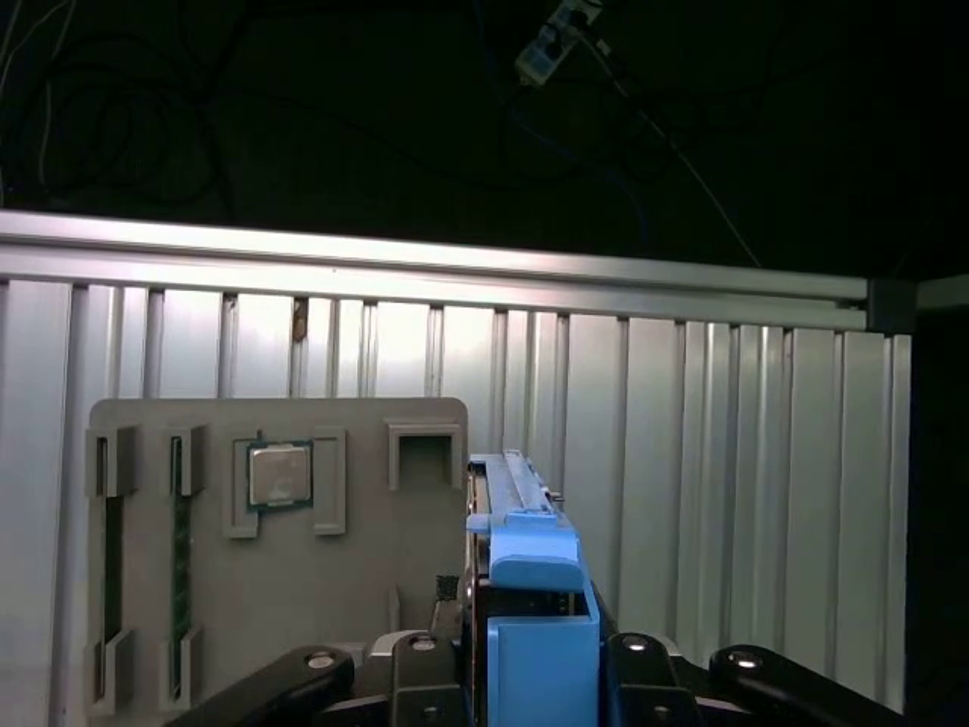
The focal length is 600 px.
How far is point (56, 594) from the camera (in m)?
0.325
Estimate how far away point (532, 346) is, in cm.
37.6
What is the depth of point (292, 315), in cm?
35.2
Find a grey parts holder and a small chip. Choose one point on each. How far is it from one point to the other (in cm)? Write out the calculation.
Grey parts holder: at (214, 579), depth ≈ 33.0 cm
Small chip: at (277, 465), depth ≈ 33.1 cm
Offset across the image ≈ 7.3 cm
Depth offset = 33.1 - 33.0 = 0.1 cm
Total distance = √(offset across the image² + depth offset²) = √(7.3² + 0.1²) = 7.3 cm
